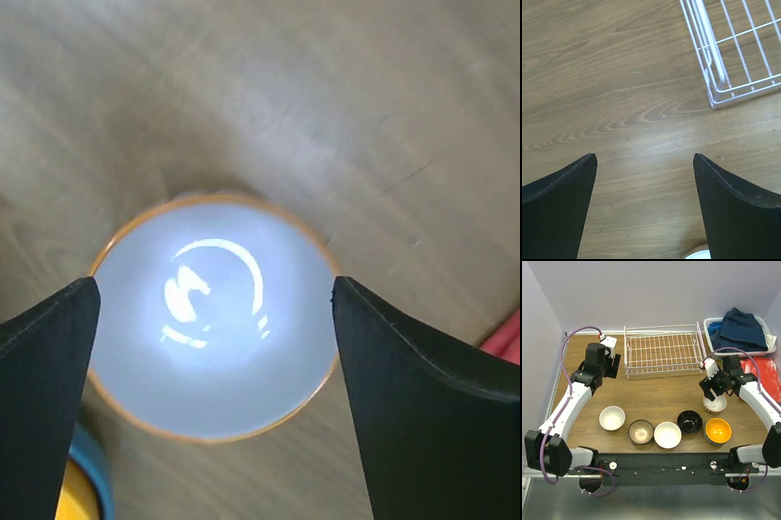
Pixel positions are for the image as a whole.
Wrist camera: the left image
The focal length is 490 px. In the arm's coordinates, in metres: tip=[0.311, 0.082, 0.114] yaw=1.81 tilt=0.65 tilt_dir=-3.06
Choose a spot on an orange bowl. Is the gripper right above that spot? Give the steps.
Orange bowl: at (75, 502)
Going straight down, the gripper lands at: (200, 229)
Gap right in the image ≈ -0.059 m
Gap up in the image ≈ -0.109 m
Image right, in the arm's axes = (cos(yaw), sin(yaw)) = (cos(1.81), sin(1.81)) = (-0.237, 0.972)
Image up, in the arm's axes = (-sin(yaw), cos(yaw)) = (-0.972, -0.237)
Move = gap right · image right + gap up · image up = -0.059 · (-0.237, 0.972) + (-0.109) · (-0.972, -0.237) = (0.120, -0.032) m
Target = tip + move = (0.311, 0.082) + (0.120, -0.032) = (0.431, 0.050) m
Distance to move = √(0.120² + (-0.032)²) = 0.124 m
Lined up (within 0.02 m)? 0.124 ≥ 0.02, so no
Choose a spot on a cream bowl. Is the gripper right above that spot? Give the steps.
Cream bowl: at (212, 321)
Going straight down, the gripper lands at: (200, 229)
Gap right in the image ≈ 0.005 m
Gap up in the image ≈ -0.052 m
Image right, in the arm's axes = (cos(yaw), sin(yaw)) = (cos(1.81), sin(1.81)) = (-0.237, 0.972)
Image up, in the arm's axes = (-sin(yaw), cos(yaw)) = (-0.972, -0.237)
Move = gap right · image right + gap up · image up = 0.005 · (-0.237, 0.972) + (-0.052) · (-0.972, -0.237) = (0.049, 0.017) m
Target = tip + move = (0.311, 0.082) + (0.049, 0.017) = (0.360, 0.099) m
Distance to move = √(0.049² + 0.017²) = 0.052 m
Lined up (within 0.02 m)? 0.052 ≥ 0.02, so no
